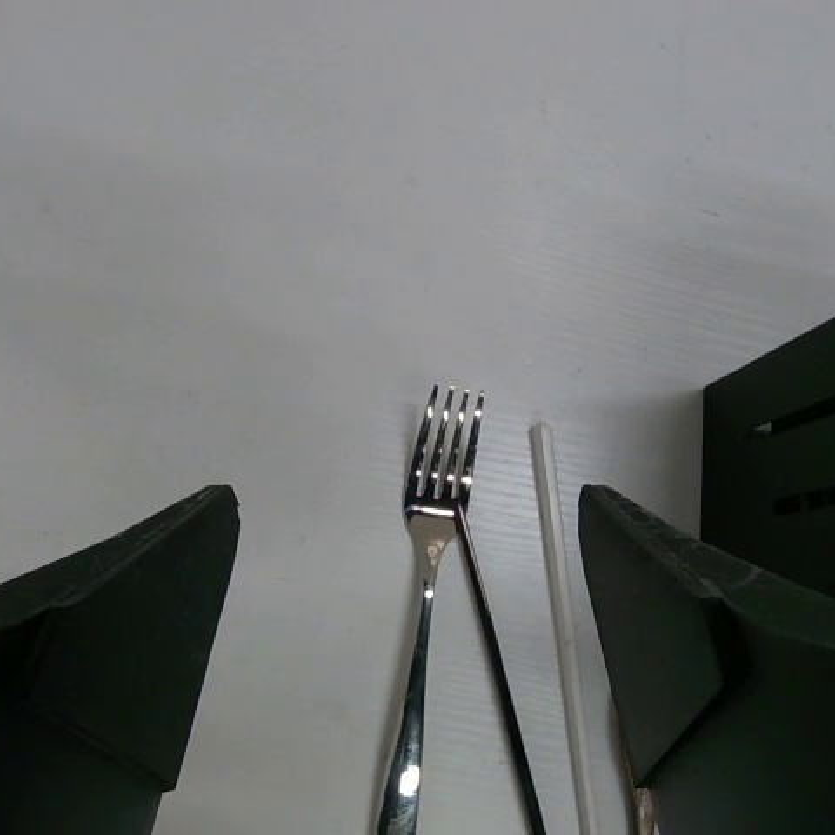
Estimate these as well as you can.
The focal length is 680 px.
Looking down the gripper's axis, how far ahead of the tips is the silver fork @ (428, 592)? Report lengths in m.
The approach-axis offset between the TCP and the silver fork @ (428, 592) is 0.04 metres.

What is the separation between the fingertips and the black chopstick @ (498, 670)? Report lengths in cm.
The distance separating the black chopstick @ (498, 670) from the fingertips is 14 centimetres.

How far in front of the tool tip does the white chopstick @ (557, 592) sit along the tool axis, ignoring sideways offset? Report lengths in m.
To be level with the white chopstick @ (557, 592), the gripper must still advance 0.04 metres.

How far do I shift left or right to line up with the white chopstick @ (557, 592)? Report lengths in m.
I need to move sideways to line up with the white chopstick @ (557, 592), and the move is 0.06 metres to the right.

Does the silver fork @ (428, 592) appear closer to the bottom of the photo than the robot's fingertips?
Yes.

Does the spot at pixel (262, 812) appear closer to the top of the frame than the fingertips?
No.

